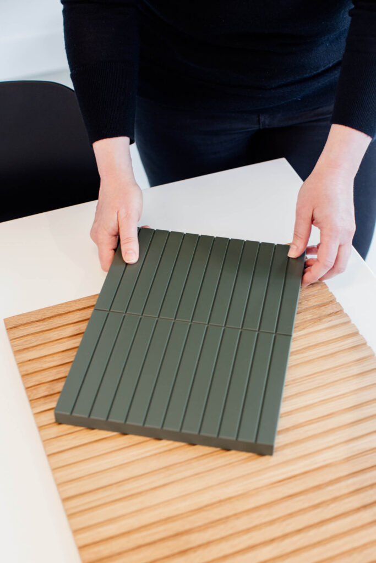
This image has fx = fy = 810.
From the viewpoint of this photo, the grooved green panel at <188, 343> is 0.867 metres away.
